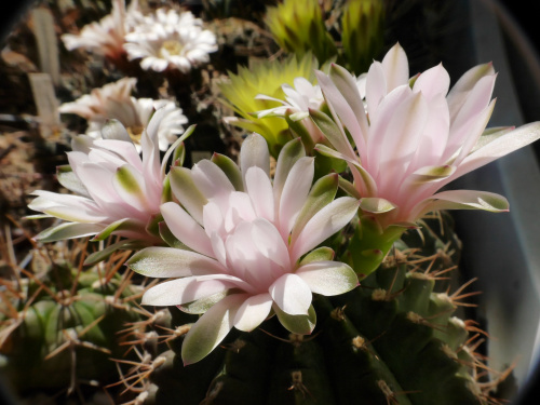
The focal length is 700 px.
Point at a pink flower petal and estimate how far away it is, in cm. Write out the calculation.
Position in the image: (185, 291)
Edges: (143, 298), (233, 284)
Size in the image = sqrt((233 - 143)**2 + (298 - 284)**2) = 91 px
Actual size ~ 2.1 cm
Distance from the camera = focal length * actual size / size in the image = 700 * 2.1 / 91 = 16.2 cm
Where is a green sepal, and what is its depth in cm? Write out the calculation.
Position in the image: (316, 201)
Edges: (292, 237), (336, 174)
Size in the image = sqrt((336 - 292)**2 + (237 - 174)**2) = 77 px
Actual size ~ 1.9 cm
Distance from the camera = focal length * actual size / size in the image = 700 * 1.9 / 77 = 17.3 cm
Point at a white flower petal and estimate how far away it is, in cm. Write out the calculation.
Position in the image: (211, 328)
Edges: (184, 364), (241, 294)
Size in the image = sqrt((241 - 184)**2 + (364 - 294)**2) = 90 px
Actual size ~ 2.0 cm
Distance from the camera = focal length * actual size / size in the image = 700 * 2.0 / 90 = 15.6 cm
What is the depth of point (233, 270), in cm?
16.5
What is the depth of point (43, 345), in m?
0.248
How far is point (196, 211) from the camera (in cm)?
17.2
